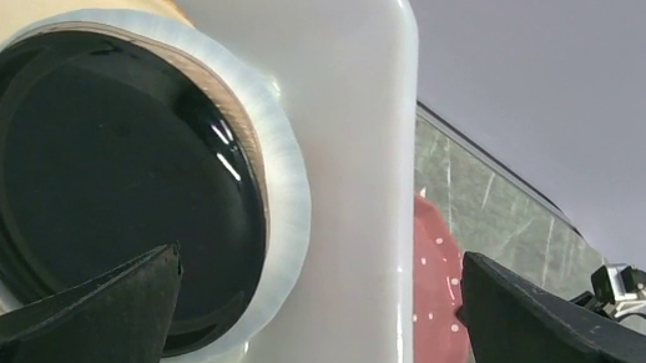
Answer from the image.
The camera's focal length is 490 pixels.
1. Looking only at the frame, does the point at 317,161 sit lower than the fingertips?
no
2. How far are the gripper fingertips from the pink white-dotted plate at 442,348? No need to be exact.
32 centimeters
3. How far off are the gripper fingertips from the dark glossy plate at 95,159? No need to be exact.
13 centimeters
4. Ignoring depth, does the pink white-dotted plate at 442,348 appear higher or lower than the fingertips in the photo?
lower
